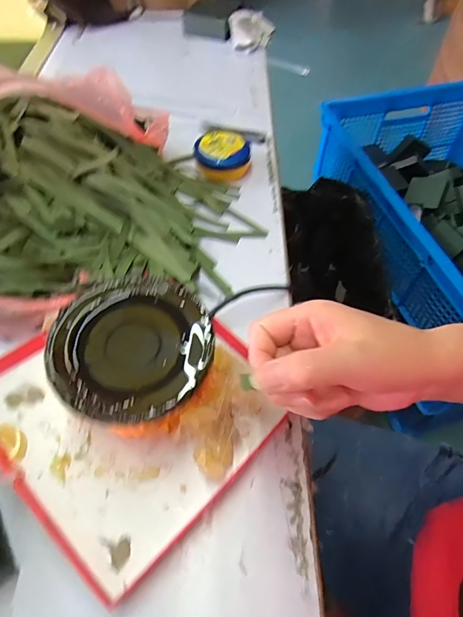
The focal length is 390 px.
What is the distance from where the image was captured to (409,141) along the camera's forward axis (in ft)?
3.917

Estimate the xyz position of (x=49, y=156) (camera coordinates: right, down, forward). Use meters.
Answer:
(-0.212, -0.177, 0.457)

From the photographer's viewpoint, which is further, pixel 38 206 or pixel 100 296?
pixel 38 206

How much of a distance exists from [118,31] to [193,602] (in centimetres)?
89.4

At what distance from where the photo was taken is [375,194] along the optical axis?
2.901 ft

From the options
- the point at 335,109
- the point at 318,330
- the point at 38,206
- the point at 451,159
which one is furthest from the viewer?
the point at 451,159

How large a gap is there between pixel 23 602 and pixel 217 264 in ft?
1.050

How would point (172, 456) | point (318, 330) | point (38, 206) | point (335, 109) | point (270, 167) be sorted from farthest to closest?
point (335, 109)
point (270, 167)
point (38, 206)
point (172, 456)
point (318, 330)

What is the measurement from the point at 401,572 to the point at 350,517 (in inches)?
2.41

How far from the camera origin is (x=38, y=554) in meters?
0.273

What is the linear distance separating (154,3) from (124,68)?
193.0cm

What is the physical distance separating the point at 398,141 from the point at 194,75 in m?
0.734

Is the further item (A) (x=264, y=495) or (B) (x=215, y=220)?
(B) (x=215, y=220)

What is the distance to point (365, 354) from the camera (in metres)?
0.219

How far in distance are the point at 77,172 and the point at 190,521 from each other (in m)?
0.374

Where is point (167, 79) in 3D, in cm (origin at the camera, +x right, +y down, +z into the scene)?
(-12.3, -43.8, 75.1)

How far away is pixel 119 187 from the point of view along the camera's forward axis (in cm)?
42.8

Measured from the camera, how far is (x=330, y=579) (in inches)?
14.97

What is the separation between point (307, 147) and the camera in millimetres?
1800

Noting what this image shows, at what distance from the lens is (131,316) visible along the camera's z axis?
0.983ft

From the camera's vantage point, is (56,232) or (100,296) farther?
(56,232)

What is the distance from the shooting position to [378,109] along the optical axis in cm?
109.7

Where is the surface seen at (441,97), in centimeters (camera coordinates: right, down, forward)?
(59.9, -60.2, 112.0)
